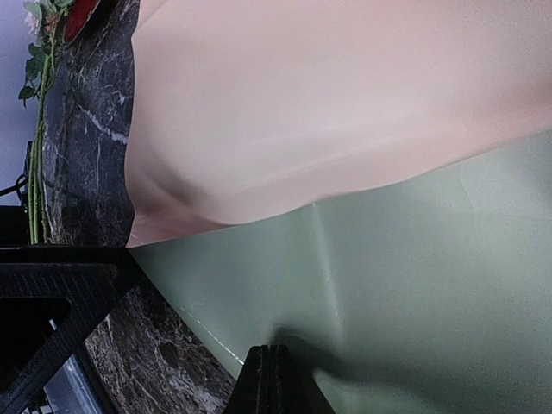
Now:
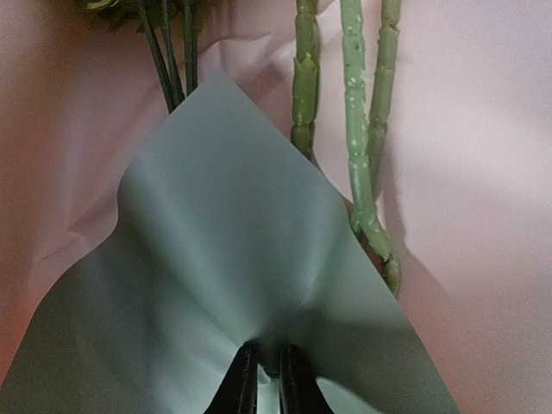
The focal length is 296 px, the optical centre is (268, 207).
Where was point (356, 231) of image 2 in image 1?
moved
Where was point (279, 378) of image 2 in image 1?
on the gripper
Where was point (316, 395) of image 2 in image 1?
on the gripper
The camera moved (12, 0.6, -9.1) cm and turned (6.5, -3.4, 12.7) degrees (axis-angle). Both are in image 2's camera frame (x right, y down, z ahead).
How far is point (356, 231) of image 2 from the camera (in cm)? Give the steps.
In image 1: it moved, so can't triangulate
Depth by eye ≈ 7.2 cm
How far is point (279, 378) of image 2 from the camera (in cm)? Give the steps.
In image 1: it moves with the camera, so can't triangulate
Depth by eye ≈ 7.2 cm
